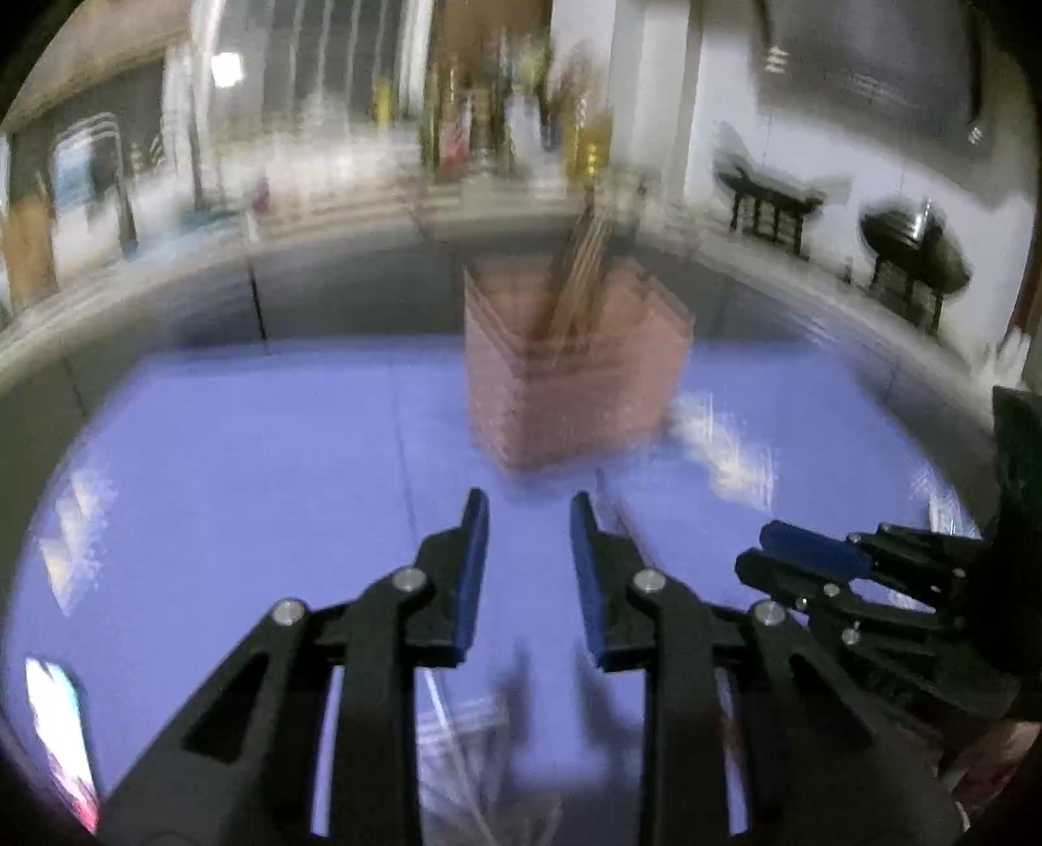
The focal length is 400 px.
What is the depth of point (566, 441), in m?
0.291
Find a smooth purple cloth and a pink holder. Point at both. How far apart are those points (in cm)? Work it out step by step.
Smooth purple cloth: at (261, 469), depth ≈ 26.8 cm
Pink holder: at (574, 384), depth ≈ 25.6 cm
Gap across the image ≈ 25.1 cm
Depth gap = 26.8 − 25.6 = 1.2 cm
Distance = √(gap across the image² + depth gap²) = √(25.1² + 1.2²) = 25.1 cm
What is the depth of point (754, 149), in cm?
90.5
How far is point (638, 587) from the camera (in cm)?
7.6
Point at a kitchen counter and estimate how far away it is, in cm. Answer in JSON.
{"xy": [365, 215], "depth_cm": 56.5}
